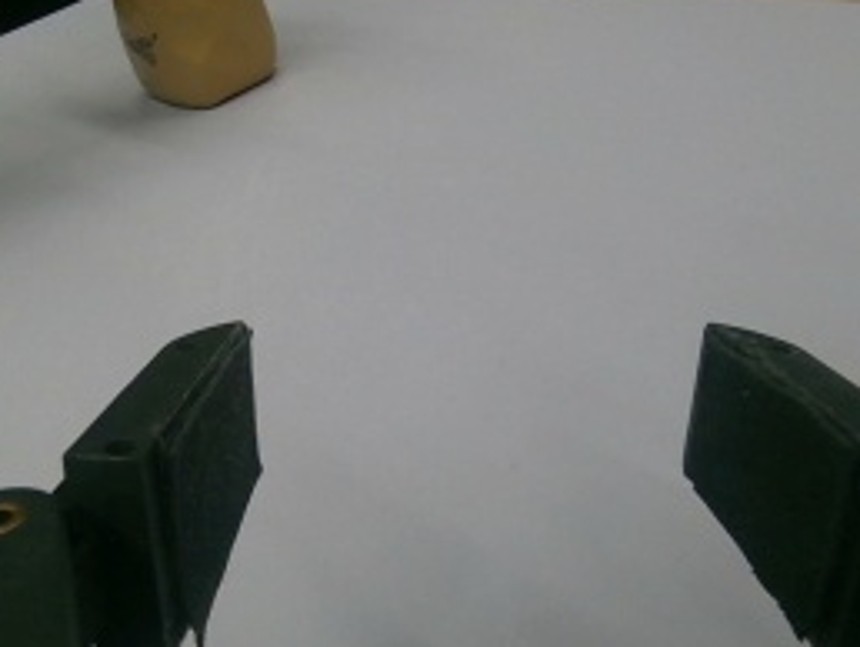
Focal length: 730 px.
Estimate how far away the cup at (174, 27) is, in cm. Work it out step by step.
True span: about 7.2 cm
Opposite edges: (125, 41), (263, 4)
Apparent span = sqrt((263 - 125)^2 + (41 - 4)^2) = 143 px
Depth = focal length * true span / apparent span = 730 * 7.2 / 143 = 36.8 cm
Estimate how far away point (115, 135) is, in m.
0.365
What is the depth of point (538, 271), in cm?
23.2
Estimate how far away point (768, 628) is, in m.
0.139
